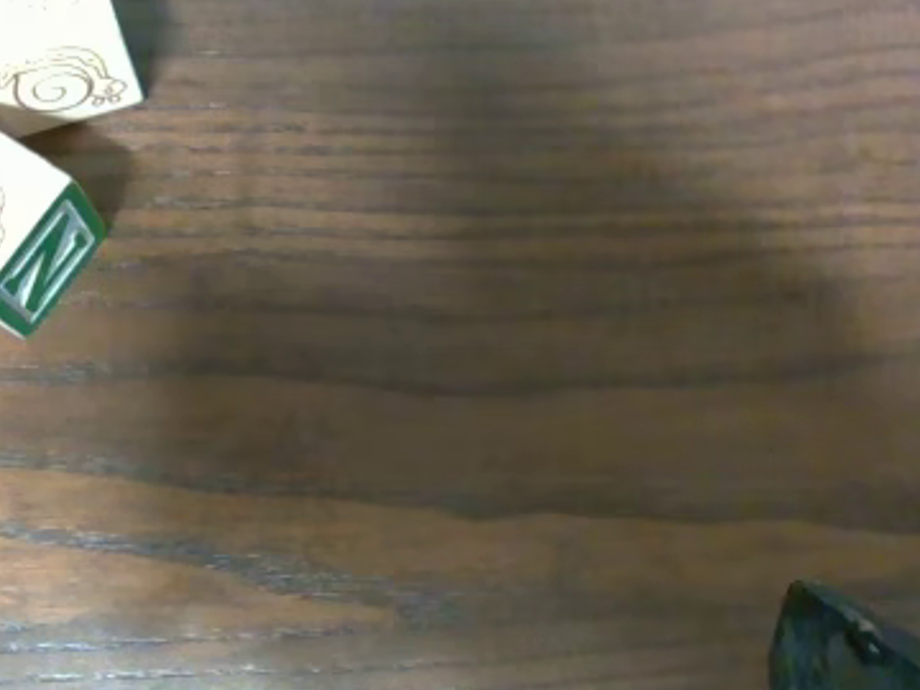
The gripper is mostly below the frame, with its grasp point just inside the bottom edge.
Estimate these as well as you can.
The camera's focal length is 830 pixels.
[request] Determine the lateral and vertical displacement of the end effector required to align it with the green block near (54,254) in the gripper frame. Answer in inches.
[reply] Move 2.3 inches to the left and 0.8 inches up.
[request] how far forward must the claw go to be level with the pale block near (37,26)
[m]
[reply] 0.103 meters forward.
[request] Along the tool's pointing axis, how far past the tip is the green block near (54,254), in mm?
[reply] 89 millimeters more.
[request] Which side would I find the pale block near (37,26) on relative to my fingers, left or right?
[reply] The pale block near (37,26)? left.
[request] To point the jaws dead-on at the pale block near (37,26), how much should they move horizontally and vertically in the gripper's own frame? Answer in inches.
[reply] The sideways and vertical offset from the gripper's axis to the pale block near (37,26) is 2.4 inches to the left and 2.5 inches up.
